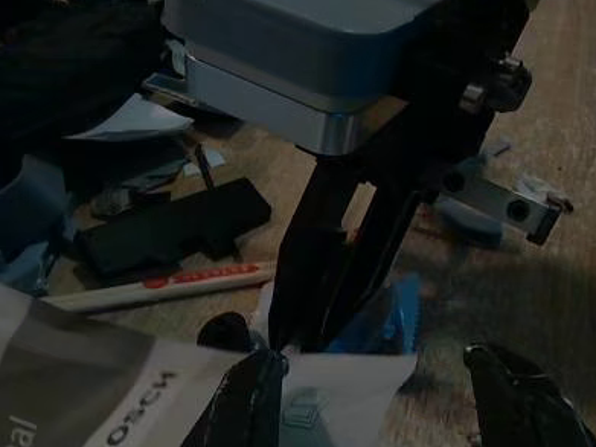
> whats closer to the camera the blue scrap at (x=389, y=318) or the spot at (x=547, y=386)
The spot at (x=547, y=386)
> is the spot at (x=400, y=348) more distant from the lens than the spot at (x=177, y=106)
No
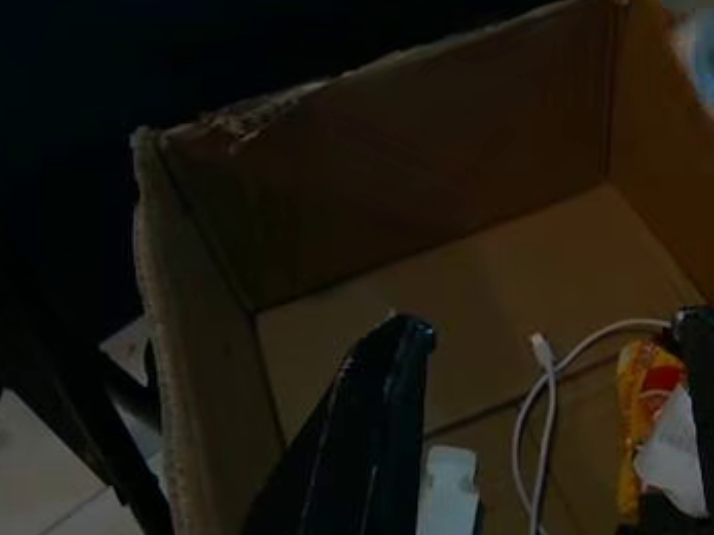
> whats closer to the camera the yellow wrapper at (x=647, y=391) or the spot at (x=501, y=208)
The yellow wrapper at (x=647, y=391)
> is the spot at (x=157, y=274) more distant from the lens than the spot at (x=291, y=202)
No
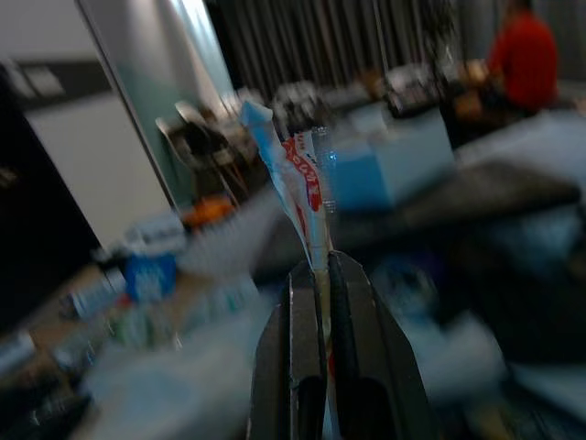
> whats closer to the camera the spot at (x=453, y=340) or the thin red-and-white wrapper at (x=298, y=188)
The thin red-and-white wrapper at (x=298, y=188)
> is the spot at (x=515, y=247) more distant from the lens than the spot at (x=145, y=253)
No
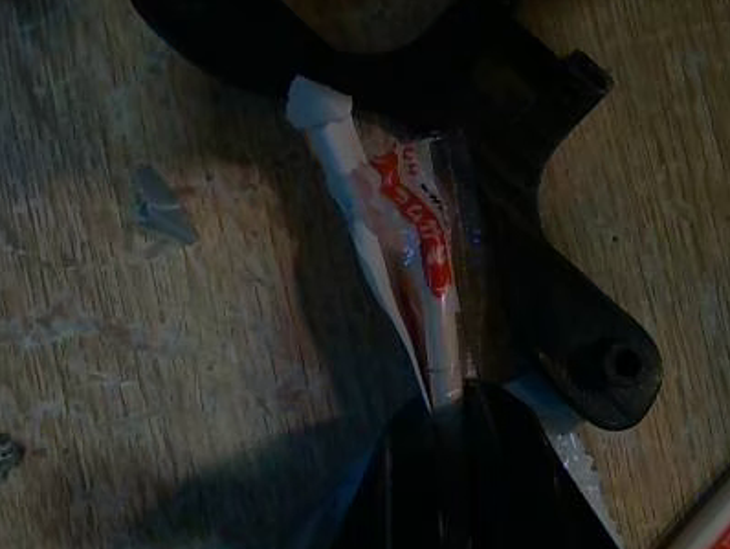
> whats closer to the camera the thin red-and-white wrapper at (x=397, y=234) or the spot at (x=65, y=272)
The thin red-and-white wrapper at (x=397, y=234)
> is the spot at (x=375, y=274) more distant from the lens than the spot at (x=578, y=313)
No
